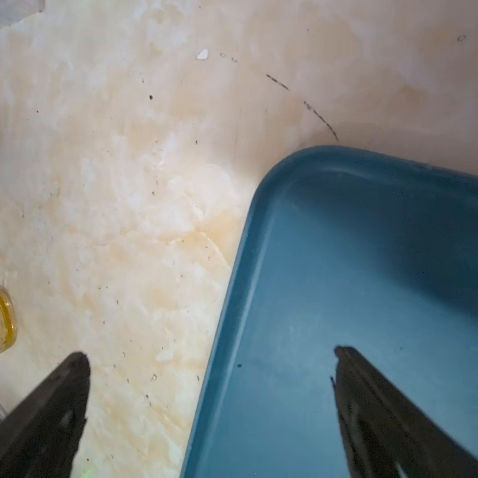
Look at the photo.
fingertip plane to the tray at (472, 279): 0.027 m
wrist frame vert delta from the gripper's centerline to the tray at (472, 279): 0.015 m up
the tray at (472, 279) left/right of gripper: right
